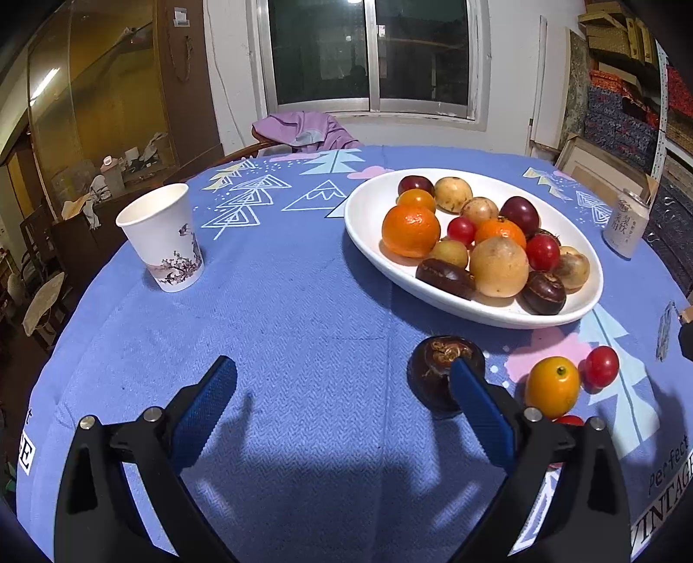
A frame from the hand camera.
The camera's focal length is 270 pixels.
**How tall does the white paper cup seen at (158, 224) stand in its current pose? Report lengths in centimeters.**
7.9

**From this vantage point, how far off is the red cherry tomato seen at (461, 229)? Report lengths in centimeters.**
21.2

